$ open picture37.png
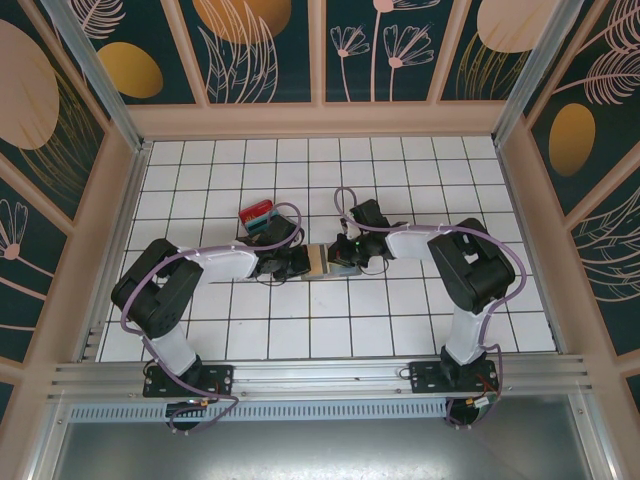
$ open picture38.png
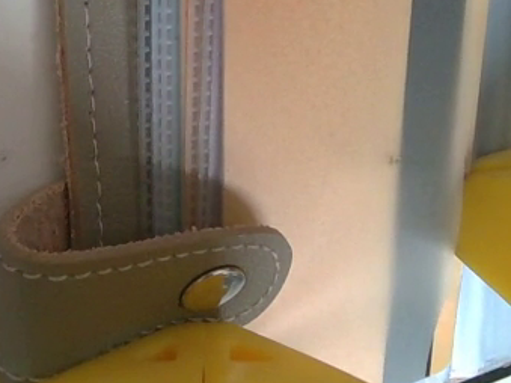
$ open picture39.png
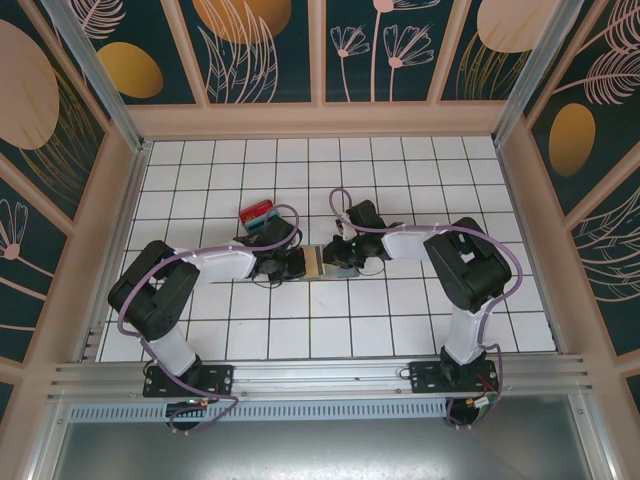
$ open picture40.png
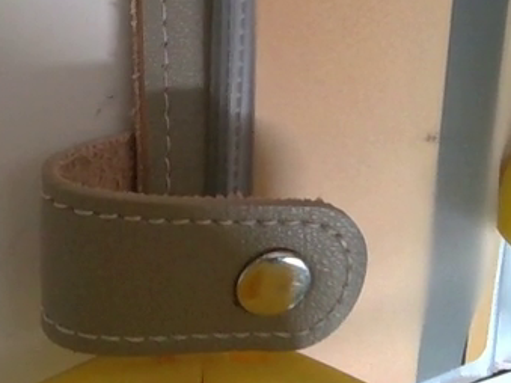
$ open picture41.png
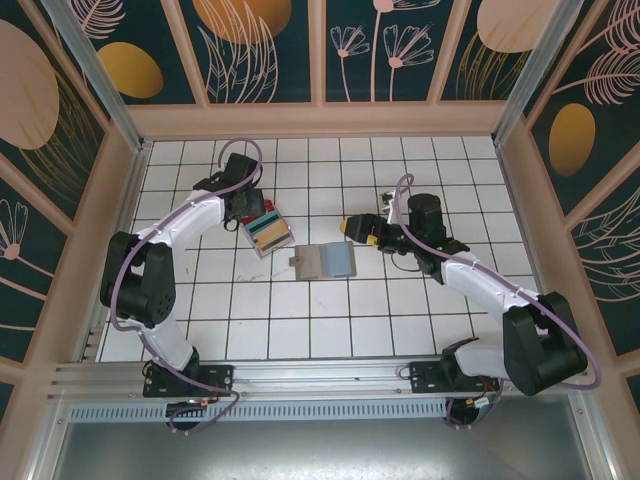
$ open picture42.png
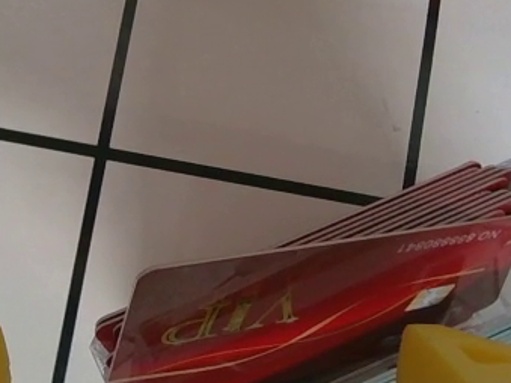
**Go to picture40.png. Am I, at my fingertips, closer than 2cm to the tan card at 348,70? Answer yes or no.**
no

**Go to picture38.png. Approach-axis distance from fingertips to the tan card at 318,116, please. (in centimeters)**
1.4cm more.

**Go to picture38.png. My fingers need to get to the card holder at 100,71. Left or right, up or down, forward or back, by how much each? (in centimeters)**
1.4cm to the left, 4.5cm up and 0.5cm forward in the hand's frame.

